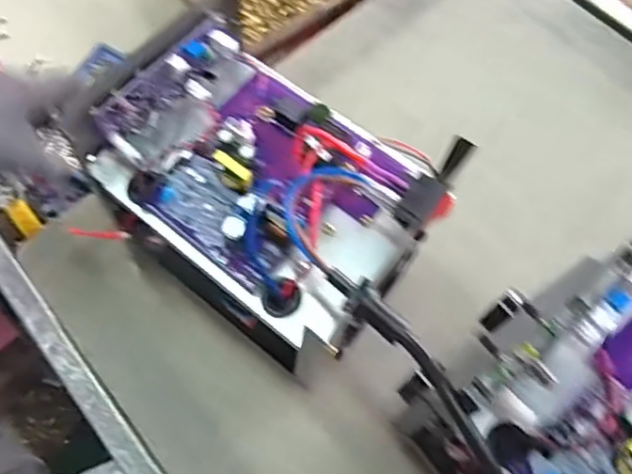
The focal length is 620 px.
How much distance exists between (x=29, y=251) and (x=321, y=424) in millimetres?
286

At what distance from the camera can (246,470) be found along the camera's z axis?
0.49 m

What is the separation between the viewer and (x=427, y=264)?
524 millimetres

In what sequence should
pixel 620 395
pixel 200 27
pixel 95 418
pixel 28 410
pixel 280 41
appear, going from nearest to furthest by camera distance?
pixel 620 395, pixel 200 27, pixel 95 418, pixel 280 41, pixel 28 410

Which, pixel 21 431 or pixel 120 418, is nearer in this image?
pixel 120 418

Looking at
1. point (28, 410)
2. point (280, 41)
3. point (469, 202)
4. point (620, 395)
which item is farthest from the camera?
point (28, 410)

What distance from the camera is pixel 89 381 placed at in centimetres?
48.6

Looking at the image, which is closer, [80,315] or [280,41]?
[80,315]

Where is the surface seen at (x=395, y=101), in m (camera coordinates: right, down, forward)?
(0.075, -0.132, 0.595)

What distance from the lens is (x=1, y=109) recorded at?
1.242 ft

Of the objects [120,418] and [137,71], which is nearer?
[137,71]

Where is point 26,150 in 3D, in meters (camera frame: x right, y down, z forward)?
(-0.202, -0.061, 0.413)

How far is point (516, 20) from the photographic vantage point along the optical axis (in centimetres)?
62.7

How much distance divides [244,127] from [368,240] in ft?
0.36

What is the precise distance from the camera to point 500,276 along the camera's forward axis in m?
0.52

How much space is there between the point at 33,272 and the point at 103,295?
0.216 ft

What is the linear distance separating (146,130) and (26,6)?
0.44 m

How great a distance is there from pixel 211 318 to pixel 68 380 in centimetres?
12.0

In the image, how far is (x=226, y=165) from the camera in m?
0.39

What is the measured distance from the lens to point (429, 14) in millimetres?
631

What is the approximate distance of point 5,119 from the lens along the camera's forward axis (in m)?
0.39

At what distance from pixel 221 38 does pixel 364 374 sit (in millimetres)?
274

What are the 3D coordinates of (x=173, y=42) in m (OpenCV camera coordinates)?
(-0.094, -0.127, 0.389)
